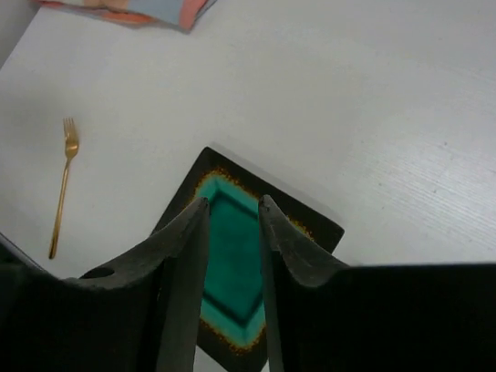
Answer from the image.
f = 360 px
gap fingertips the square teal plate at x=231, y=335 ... 329 mm
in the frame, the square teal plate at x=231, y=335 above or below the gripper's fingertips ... below
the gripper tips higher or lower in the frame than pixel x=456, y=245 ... higher
